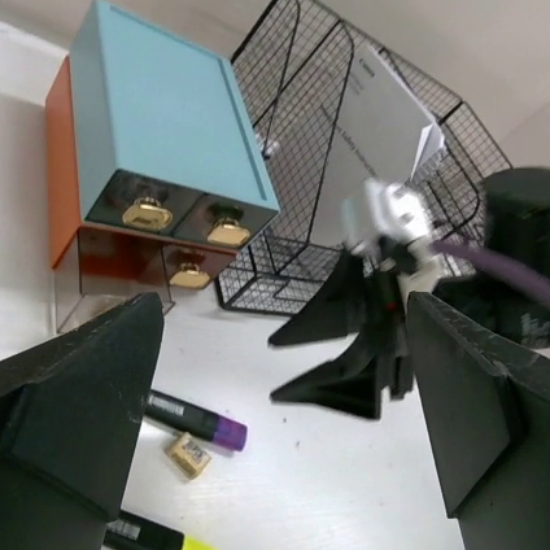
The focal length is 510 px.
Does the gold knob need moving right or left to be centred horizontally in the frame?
Right
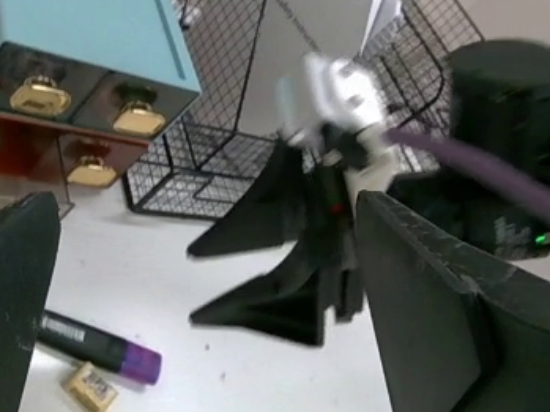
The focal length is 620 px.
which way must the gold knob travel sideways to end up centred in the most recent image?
Right
